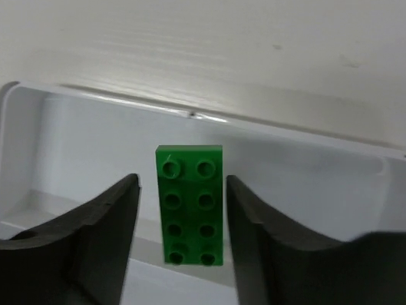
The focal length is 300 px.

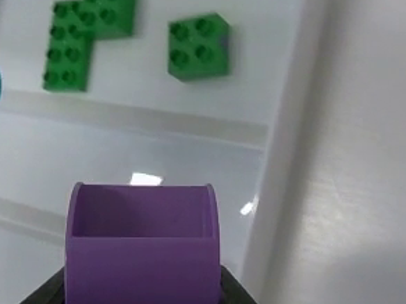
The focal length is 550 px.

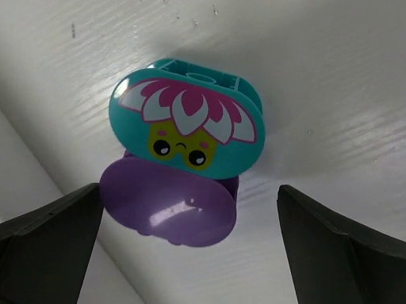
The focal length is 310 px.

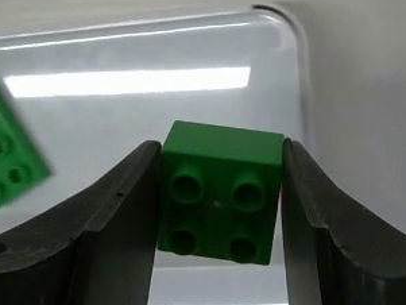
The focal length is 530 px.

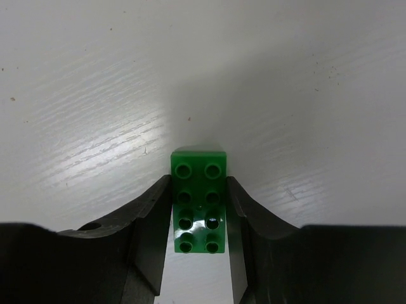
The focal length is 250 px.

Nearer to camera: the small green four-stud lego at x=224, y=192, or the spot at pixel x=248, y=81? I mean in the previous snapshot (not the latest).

The small green four-stud lego at x=224, y=192, I think.

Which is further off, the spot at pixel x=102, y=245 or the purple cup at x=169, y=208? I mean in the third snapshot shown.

I'd go with the spot at pixel x=102, y=245.

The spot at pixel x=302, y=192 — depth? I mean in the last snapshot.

15.2 centimeters or so.

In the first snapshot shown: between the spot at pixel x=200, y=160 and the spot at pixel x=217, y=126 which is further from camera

The spot at pixel x=217, y=126 sits farther back.

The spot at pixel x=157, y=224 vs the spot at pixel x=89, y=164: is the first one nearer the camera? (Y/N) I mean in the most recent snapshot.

Y

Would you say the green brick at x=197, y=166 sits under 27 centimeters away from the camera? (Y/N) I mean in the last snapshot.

Y

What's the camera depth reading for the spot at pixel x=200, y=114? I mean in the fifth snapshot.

About 14.0 centimeters.

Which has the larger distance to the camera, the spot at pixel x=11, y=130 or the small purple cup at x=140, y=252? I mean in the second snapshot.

I think the spot at pixel x=11, y=130.

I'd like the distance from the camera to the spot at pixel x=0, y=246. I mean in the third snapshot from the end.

Close to 7.5 centimeters.

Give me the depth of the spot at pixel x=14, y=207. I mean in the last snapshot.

About 15.5 centimeters from the camera.

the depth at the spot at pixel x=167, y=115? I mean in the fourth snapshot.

The depth is 24.8 centimeters.

